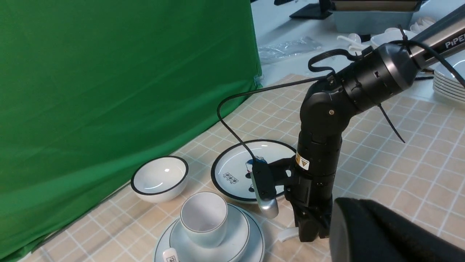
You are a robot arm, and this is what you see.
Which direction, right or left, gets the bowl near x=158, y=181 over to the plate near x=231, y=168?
right

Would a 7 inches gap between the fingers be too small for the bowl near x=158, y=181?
No.

